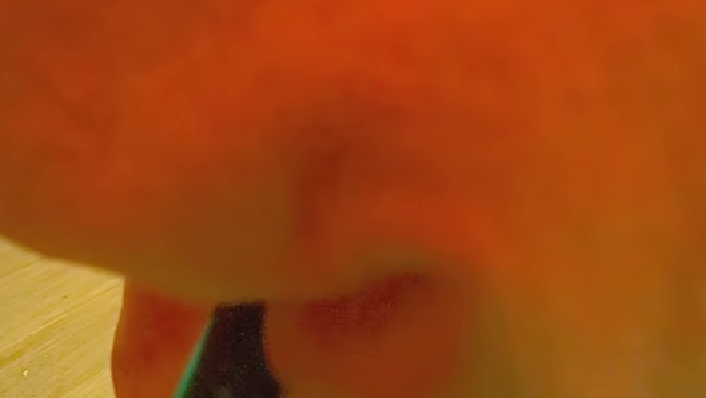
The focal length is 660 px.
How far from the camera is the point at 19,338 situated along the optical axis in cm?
83.0

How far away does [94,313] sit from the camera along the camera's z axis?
2.877ft

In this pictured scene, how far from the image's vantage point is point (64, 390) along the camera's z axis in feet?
2.54

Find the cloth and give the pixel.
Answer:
(493, 8)

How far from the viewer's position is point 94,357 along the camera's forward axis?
0.82 meters

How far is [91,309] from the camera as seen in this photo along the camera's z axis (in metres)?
0.89
